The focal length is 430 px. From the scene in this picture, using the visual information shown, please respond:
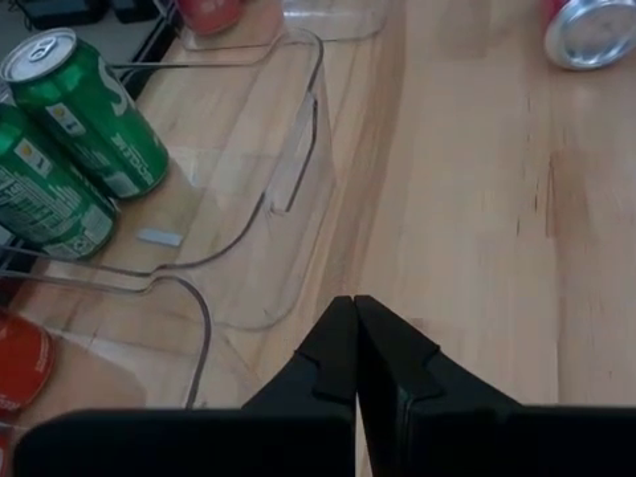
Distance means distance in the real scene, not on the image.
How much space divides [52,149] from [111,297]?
0.367 feet

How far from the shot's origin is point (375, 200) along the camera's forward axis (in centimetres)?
31.2

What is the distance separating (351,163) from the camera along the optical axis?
33.6cm

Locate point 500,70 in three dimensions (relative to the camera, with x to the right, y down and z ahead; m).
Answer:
(0.149, -0.138, 0.355)

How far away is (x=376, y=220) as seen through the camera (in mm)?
303

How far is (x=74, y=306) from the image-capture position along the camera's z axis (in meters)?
0.318

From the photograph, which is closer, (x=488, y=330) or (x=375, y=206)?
(x=488, y=330)

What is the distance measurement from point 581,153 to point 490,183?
0.064 meters

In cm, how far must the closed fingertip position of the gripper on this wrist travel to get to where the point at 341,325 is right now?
2.4

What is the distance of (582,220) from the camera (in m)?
0.270

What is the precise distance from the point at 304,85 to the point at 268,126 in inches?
2.25

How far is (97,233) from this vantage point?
1.057 ft

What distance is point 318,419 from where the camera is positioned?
0.113ft

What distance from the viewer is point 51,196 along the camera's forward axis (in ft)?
0.914

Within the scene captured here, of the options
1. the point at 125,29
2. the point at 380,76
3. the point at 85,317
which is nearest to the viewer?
the point at 85,317

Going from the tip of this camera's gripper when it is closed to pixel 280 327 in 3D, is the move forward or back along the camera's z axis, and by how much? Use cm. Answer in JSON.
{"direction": "forward", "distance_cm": 16.5}

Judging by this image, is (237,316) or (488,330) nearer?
(488,330)

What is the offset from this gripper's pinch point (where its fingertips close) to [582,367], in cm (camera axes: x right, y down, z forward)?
(13.1, 4.8, 11.7)

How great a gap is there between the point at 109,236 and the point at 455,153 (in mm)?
274

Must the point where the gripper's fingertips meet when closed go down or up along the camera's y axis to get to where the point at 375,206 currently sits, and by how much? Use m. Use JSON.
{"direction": "up", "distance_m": 0.043}

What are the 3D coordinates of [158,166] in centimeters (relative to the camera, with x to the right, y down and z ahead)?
(-13.2, -6.0, 35.2)

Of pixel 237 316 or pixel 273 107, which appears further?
pixel 273 107

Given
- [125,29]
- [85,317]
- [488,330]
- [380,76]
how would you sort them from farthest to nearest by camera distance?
[125,29]
[380,76]
[85,317]
[488,330]

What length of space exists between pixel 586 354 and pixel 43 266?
38.9 cm

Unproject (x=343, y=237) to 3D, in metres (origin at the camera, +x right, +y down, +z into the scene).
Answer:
(0.018, 0.000, 0.301)

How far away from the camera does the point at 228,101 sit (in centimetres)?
41.2

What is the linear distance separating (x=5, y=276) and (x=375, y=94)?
1.106 feet
